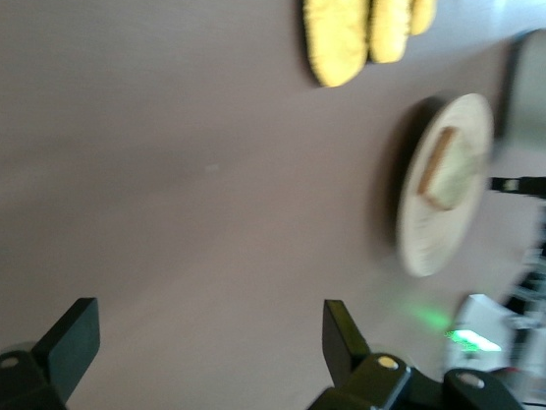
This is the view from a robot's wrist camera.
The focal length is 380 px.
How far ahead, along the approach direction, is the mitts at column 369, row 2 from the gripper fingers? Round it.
10 inches
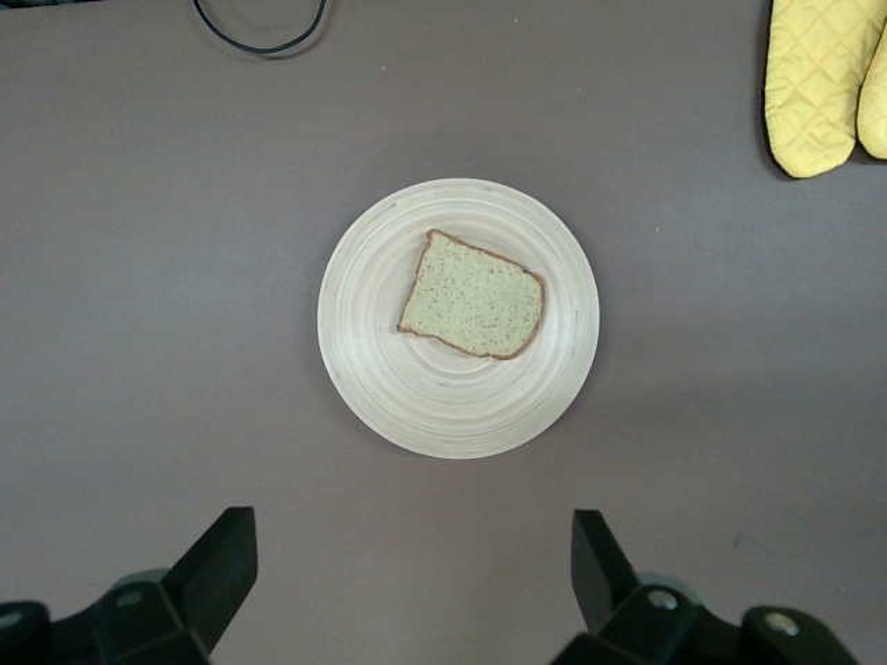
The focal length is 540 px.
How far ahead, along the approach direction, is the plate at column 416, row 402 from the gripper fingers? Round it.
17 inches
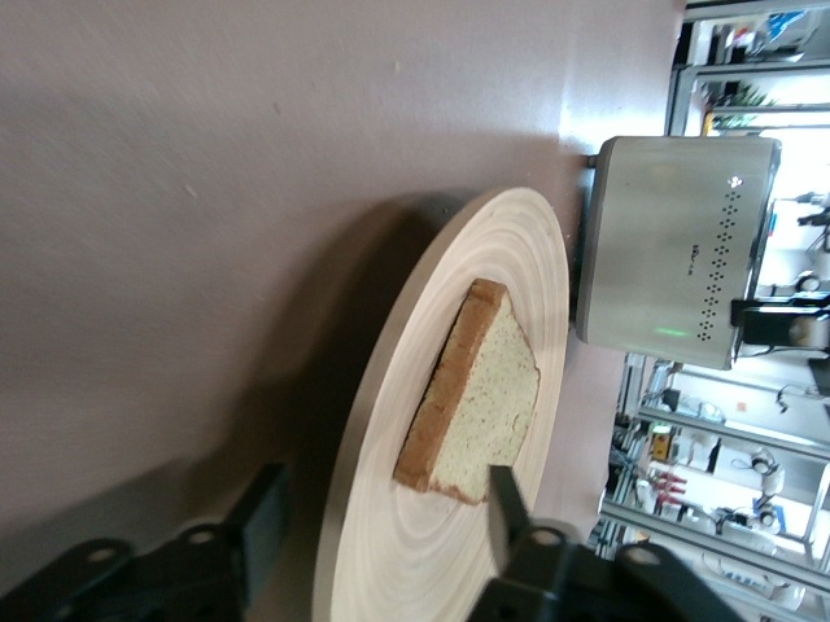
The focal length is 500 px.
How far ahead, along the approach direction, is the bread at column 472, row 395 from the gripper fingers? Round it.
3 inches
